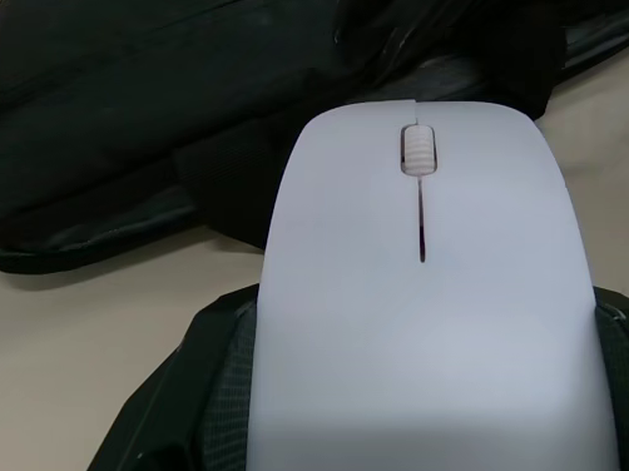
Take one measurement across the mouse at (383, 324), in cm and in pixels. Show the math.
Real size ~ 5.3 cm
Edges: (257, 324), (594, 324)
Size in the image = 594 - 257 = 337 px
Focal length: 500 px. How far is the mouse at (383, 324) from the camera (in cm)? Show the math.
Distance from the camera = focal length * real size / size in the image = 500 * 5.3 / 337 = 7.9 cm
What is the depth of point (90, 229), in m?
0.167
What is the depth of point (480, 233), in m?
0.085
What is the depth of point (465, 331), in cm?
7.7
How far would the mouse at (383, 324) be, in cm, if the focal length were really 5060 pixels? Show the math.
Distance from the camera = focal length * real size / size in the image = 5060 * 5.3 / 337 = 79.6 cm
